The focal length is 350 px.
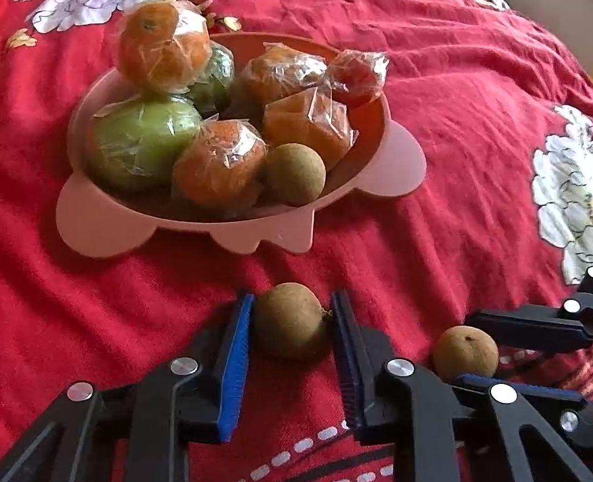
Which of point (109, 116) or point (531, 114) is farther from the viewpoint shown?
point (531, 114)

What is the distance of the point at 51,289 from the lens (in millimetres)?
105

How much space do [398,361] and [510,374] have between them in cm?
8.5

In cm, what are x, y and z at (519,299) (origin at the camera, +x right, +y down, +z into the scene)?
(10.5, 2.9, 13.7)

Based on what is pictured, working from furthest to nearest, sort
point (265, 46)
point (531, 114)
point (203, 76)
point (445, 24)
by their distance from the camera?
point (445, 24) > point (531, 114) > point (265, 46) > point (203, 76)

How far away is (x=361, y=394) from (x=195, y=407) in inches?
1.50

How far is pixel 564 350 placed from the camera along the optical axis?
108 millimetres

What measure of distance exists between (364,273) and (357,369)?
5.7 centimetres

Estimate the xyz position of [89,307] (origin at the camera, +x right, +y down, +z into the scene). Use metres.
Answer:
(-0.074, 0.025, 0.107)

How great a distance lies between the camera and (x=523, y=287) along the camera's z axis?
0.457 ft

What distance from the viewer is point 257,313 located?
0.112m

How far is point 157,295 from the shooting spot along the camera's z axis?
11.6 cm

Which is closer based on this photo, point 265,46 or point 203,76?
point 203,76

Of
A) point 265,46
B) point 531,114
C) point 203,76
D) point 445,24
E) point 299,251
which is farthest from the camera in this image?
point 445,24

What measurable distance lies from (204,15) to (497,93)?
225mm

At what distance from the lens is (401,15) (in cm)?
25.4

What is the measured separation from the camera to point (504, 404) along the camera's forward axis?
63 mm

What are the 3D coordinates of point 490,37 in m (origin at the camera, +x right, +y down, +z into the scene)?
(0.183, -0.187, 0.244)

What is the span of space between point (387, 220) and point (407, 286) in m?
0.030

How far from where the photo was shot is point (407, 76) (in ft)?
0.668

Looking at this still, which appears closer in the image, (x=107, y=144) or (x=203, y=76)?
(x=107, y=144)

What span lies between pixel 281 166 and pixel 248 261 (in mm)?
37

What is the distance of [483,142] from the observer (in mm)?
169
